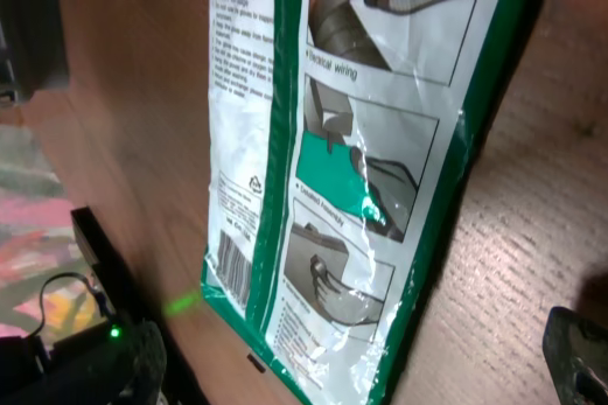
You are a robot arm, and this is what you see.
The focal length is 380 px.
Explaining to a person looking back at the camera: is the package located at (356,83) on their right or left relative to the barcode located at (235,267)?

left

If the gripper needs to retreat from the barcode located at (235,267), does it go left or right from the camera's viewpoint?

right

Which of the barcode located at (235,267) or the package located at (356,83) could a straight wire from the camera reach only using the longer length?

the barcode

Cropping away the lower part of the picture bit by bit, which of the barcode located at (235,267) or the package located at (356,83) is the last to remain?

the package

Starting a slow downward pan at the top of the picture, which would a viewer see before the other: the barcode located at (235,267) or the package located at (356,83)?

the package

